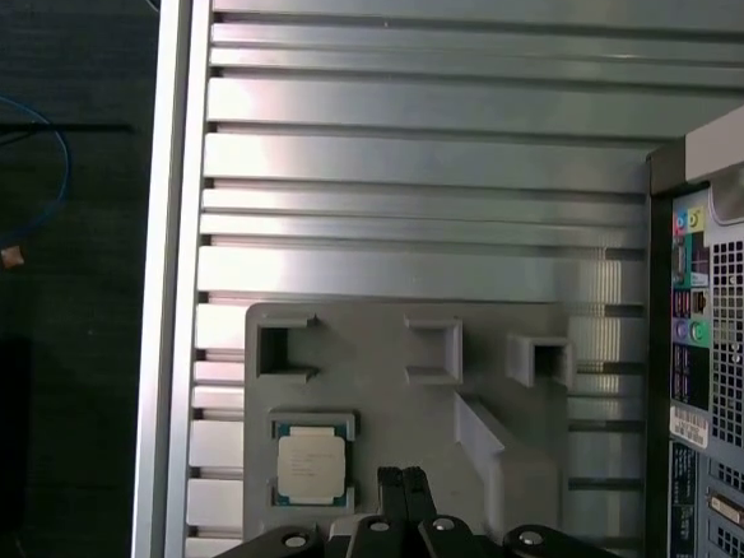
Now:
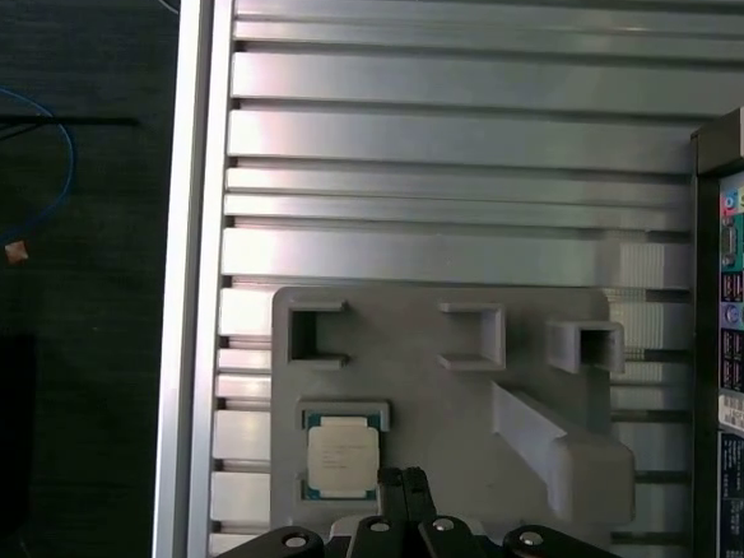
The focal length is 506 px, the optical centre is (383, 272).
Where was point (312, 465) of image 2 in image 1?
[282, 473]
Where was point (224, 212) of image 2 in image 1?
[200, 230]
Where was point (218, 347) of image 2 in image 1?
[195, 359]
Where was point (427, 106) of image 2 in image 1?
[394, 129]
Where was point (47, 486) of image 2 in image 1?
[43, 487]
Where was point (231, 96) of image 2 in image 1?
[207, 119]
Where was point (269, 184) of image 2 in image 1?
[245, 204]
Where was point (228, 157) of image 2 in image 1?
[204, 178]
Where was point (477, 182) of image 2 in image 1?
[441, 202]
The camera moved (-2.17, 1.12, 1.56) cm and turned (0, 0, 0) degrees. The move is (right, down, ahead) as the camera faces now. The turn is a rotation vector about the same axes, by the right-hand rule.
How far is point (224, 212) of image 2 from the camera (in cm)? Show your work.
In image 1: (200, 230)
Lens distortion: small
Corrected for the turn = (200, 230) rotated by (0, 0, 0) degrees = (200, 230)
Shift in x = 200 - 224 = -24 px
Pixels from centre = 200 - 383 = -183 px
Depth = (focal length * move right - pixels from centre * move ahead) / shift = (506 * (-2.17) - (-183) * 1.56) / (-24) = (-1098.02 - (-285.48)) / (-24) = -812.54 / (-24) = 33.9 cm
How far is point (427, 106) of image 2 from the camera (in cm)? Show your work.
In image 1: (394, 129)
Lens distortion: small
Corrected for the turn = (394, 129) rotated by (0, 0, 0) degrees = (394, 129)
Shift in x = 394 - 427 = -33 px
Pixels from centre = 394 - 383 = 11 px
Depth = (focal length * move right - pixels from centre * move ahead) / shift = (506 * (-2.17) - 11 * 1.56) / (-33) = (-1098.02 - 17.16) / (-33) = -1115.18 / (-33) = 33.8 cm
